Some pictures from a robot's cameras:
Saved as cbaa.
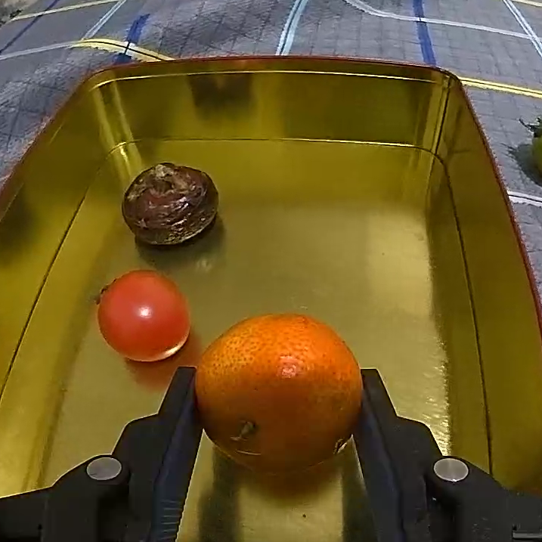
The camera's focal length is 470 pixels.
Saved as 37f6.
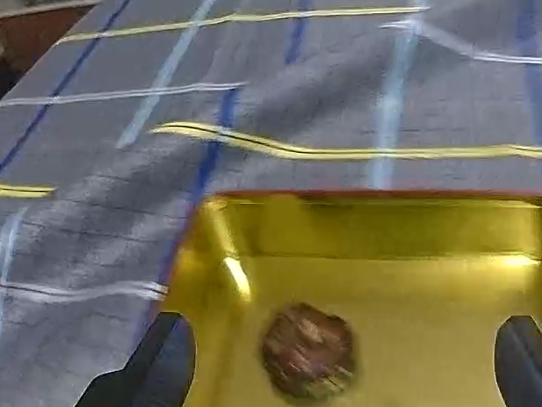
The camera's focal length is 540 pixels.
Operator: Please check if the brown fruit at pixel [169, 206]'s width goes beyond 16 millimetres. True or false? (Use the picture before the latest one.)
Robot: True
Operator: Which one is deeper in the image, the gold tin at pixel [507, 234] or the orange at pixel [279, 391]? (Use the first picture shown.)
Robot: The gold tin
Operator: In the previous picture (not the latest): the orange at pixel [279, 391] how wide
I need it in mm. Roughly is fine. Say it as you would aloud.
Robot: Thirty-eight millimetres
